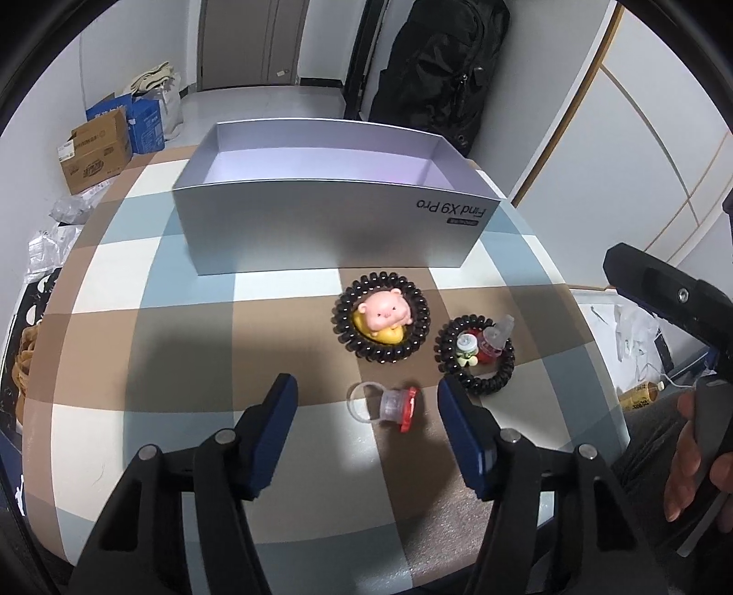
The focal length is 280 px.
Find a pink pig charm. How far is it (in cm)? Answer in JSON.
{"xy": [385, 308], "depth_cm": 13.8}
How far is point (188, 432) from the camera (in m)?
0.102
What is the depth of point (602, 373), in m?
0.171
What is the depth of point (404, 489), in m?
0.109
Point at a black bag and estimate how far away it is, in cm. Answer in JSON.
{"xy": [434, 83], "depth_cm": 33.9}
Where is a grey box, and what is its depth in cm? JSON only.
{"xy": [283, 193], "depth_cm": 11.9}
